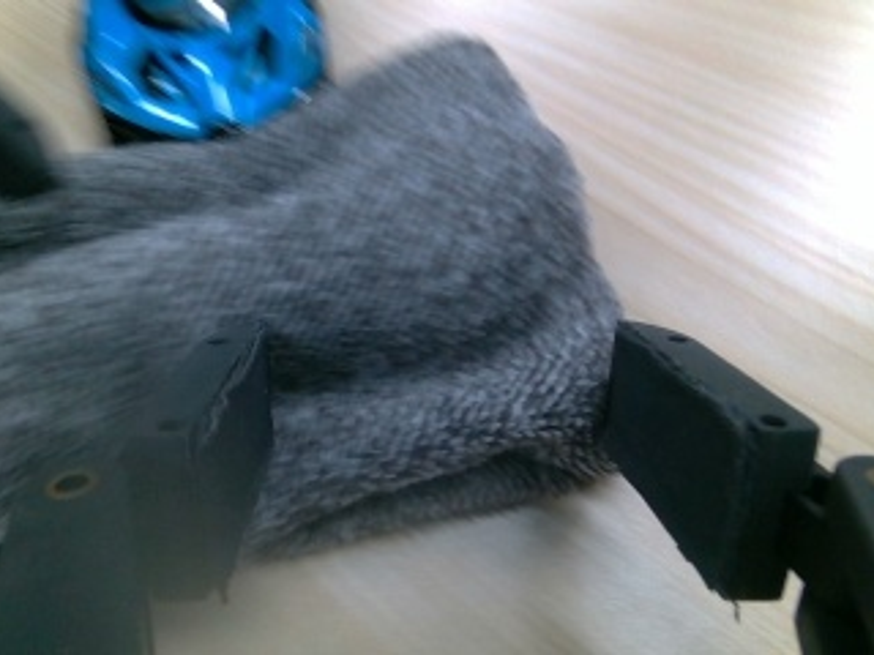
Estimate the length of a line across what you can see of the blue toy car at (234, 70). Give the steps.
True size ≈ 6.1 cm
Edge pixels: (88, 70), (323, 70)
Size in pixels = 323 - 88 = 235 px
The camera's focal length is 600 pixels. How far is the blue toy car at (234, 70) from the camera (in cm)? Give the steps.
Depth = focal length × true size / size in pixels = 600 × 6.1 / 235 = 15.6 cm
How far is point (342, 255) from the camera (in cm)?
10.8
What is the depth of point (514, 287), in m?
0.109
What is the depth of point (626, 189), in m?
0.162
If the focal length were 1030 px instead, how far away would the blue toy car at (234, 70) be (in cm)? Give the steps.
Depth = focal length × true size / size in pixels = 1030 × 6.1 / 235 = 26.7 cm
